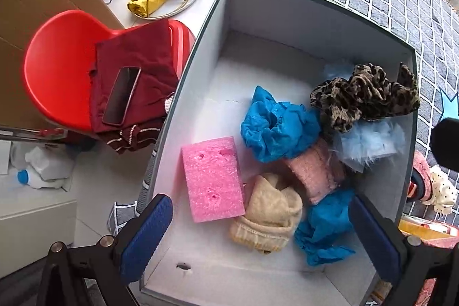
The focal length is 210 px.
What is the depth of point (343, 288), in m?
0.176
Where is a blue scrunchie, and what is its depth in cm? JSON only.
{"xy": [277, 130], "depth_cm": 15.5}
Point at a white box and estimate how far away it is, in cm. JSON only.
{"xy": [274, 36], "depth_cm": 23.7}
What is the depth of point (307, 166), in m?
0.196
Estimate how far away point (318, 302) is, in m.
0.156
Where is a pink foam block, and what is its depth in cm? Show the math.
Position in the image: (211, 165)
Endpoints: (207, 140), (219, 218)
Apparent span = √((219 - 207)² + (218 - 140)²) = 79 px
Physical span ≈ 7.0 cm
Distance = focal length · physical span / apparent span = 210 · 7.0 / 79 = 18.6 cm
